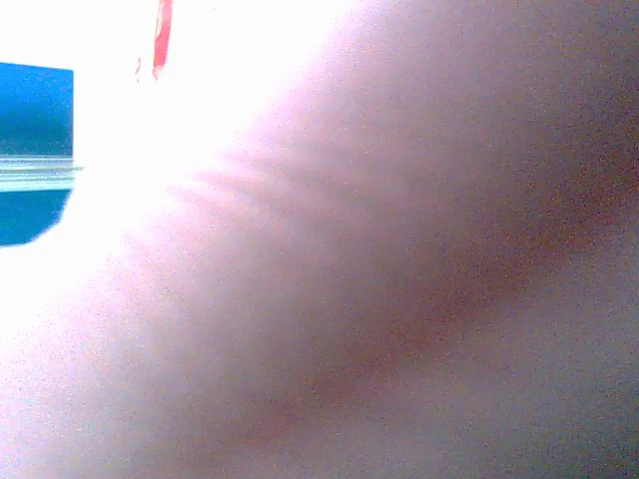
### Which one is more distant from the lens: point (122, 36) or point (26, 113)?
point (26, 113)

### Of point (37, 91) and point (48, 145), which has the smaller depth?
point (37, 91)

### Out of point (85, 82) and point (49, 24), which is closer in?
point (49, 24)

